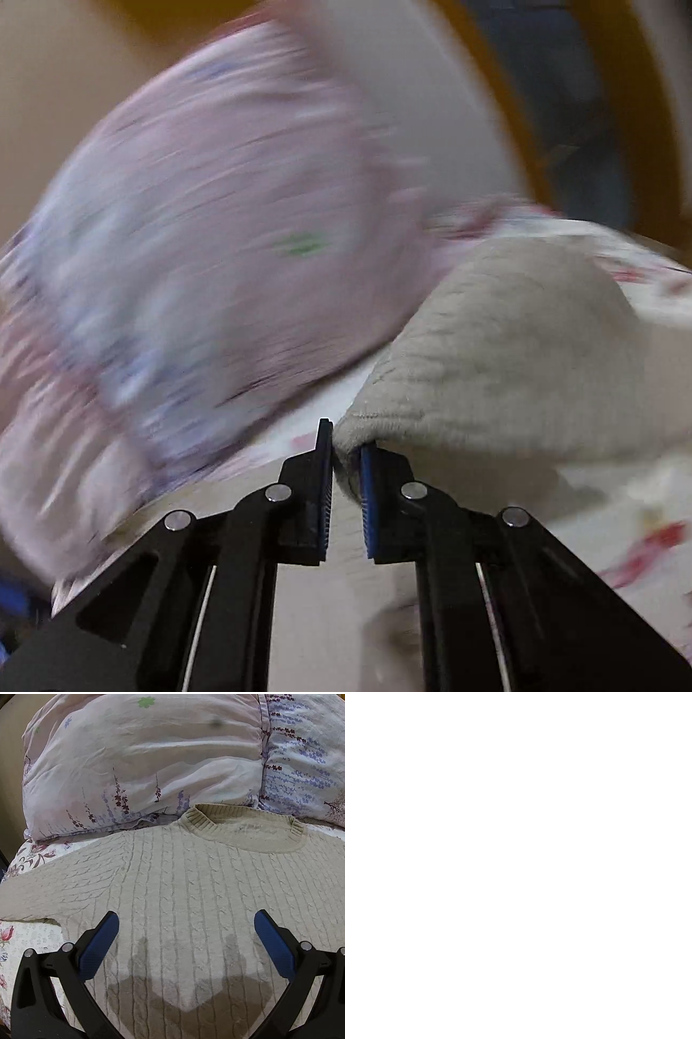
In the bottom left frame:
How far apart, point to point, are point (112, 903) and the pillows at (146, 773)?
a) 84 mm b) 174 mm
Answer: b)
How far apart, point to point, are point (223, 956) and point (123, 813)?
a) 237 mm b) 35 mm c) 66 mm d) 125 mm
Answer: a)
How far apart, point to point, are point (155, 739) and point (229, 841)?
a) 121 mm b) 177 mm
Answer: b)
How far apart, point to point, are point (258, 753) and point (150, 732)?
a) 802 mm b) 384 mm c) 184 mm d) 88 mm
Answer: c)
